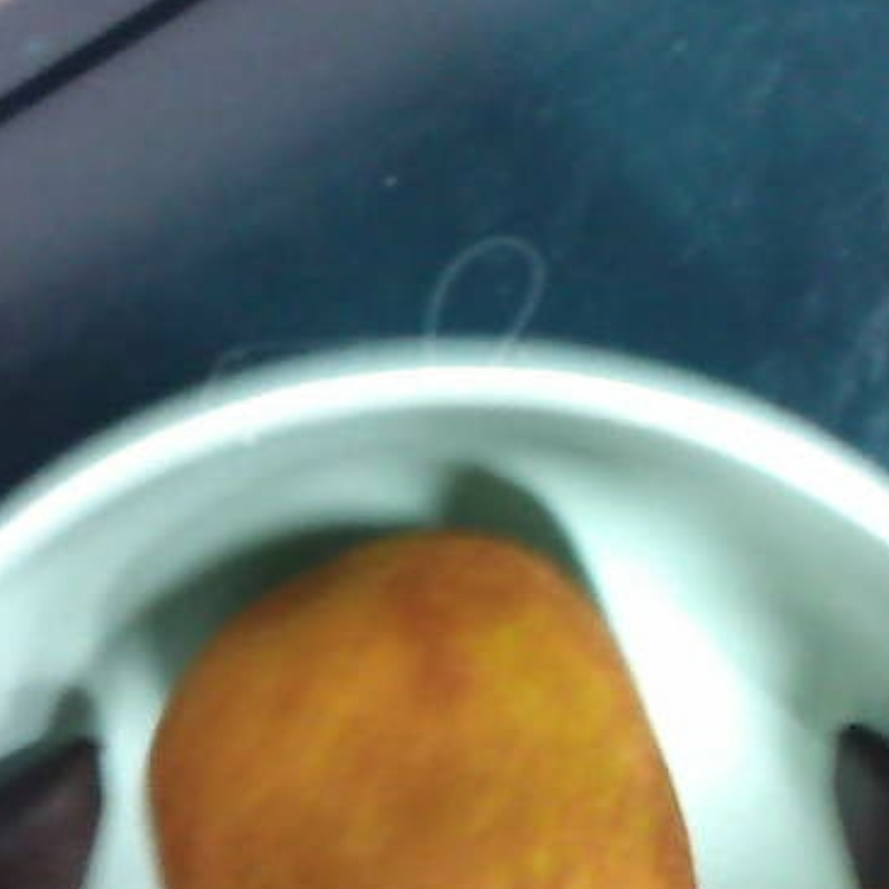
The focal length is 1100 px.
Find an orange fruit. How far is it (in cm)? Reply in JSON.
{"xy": [420, 815], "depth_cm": 10.3}
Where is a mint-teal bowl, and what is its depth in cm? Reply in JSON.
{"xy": [480, 388], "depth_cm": 12.3}
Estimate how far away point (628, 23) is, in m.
0.149
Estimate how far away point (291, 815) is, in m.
0.103
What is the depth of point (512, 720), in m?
0.108
